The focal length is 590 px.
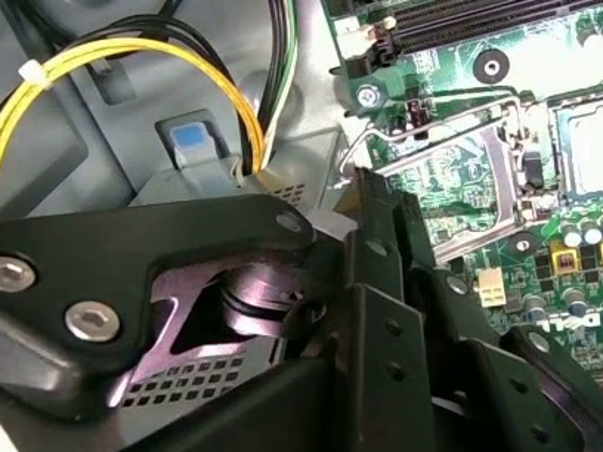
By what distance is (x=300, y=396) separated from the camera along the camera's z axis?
8.0 centimetres

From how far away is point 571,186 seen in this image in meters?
0.210

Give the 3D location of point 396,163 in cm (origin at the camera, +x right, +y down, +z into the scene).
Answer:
(3.6, -2.3, 21.8)

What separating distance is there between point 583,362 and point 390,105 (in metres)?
0.154

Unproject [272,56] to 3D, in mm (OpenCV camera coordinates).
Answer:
(-10, -58, 203)

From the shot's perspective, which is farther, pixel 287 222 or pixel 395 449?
pixel 287 222

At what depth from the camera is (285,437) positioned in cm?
7.2

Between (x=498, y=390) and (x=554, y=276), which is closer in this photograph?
(x=498, y=390)

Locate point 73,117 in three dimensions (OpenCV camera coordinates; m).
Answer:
(-0.091, -0.044, 0.241)

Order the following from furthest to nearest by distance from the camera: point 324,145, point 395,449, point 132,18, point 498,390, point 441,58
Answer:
point 324,145, point 441,58, point 132,18, point 498,390, point 395,449

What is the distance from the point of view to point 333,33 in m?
0.190

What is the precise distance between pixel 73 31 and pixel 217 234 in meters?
0.167

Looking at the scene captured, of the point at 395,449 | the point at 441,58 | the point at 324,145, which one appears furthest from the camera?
the point at 324,145

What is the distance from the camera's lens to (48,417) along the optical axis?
71 millimetres

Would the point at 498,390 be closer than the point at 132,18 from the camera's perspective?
Yes

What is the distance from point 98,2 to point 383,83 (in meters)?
0.110

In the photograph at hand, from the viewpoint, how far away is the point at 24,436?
0.068 meters

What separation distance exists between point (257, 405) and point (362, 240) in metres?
0.054

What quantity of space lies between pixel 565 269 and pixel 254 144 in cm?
13.2

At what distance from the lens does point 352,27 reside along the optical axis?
0.185 metres

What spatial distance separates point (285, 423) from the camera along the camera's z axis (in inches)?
2.93

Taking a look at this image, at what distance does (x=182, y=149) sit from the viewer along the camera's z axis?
0.249 metres

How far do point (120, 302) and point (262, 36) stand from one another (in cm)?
16.0
